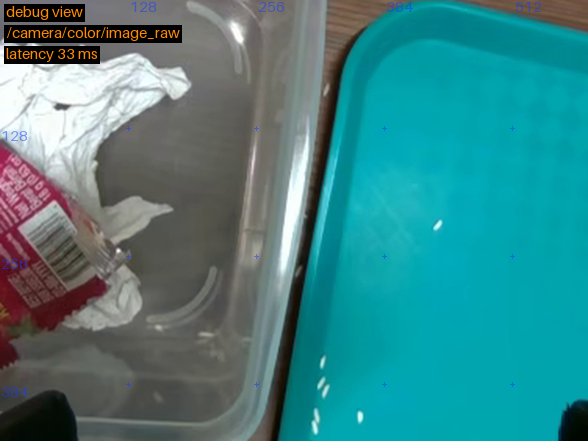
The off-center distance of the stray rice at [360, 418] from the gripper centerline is 21 millimetres right.
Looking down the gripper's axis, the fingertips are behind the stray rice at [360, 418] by 117 millimetres.
